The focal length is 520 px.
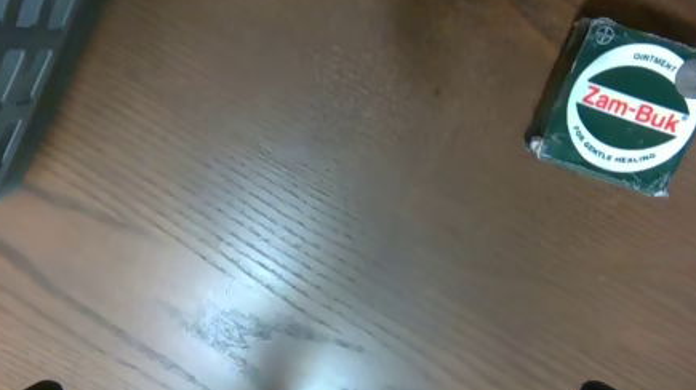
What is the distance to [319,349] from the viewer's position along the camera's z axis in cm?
30.1

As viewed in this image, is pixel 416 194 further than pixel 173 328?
No

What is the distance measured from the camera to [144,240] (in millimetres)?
296

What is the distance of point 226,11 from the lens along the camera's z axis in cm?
26.8

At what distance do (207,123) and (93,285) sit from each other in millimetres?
125

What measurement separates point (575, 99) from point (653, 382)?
16.8 centimetres

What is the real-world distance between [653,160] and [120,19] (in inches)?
10.64

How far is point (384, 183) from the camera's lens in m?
0.279

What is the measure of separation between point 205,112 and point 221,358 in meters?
0.147

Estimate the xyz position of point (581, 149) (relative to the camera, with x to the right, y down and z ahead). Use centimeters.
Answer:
(10.6, -2.0, 24.5)

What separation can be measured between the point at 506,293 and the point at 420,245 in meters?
0.054

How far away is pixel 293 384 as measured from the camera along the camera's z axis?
0.306 metres

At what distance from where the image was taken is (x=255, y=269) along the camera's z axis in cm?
29.4

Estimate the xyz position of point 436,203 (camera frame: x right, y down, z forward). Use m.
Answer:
(0.046, 0.005, 0.279)

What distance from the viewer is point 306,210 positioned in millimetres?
285

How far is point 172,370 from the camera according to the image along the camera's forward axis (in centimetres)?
31.1

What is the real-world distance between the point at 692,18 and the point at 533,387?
20.2 cm

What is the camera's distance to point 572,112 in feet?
0.794

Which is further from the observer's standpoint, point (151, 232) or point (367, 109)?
point (151, 232)

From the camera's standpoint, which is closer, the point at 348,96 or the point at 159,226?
the point at 348,96

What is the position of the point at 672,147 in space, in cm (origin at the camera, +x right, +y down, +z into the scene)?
(14.4, -2.1, 24.1)
